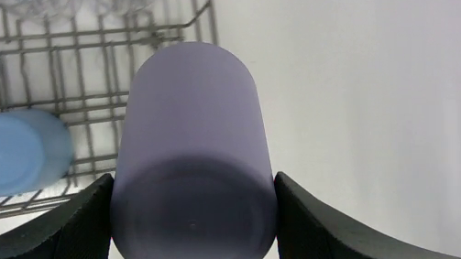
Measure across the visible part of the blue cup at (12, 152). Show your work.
Actual span ≈ 5.9 cm
Edge pixels: (4, 112), (21, 192)
Span in pixels = √((21 − 4)² + (192 − 112)²) = 82 px
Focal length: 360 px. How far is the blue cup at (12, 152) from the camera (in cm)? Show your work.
Depth = focal length × actual span / span in pixels = 360 × 5.9 / 82 = 25.9 cm
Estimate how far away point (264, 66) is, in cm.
45.1
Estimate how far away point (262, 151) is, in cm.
13.6
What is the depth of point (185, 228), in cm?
12.3
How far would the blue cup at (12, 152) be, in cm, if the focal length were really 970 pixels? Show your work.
Depth = focal length × actual span / span in pixels = 970 × 5.9 / 82 = 69.8 cm
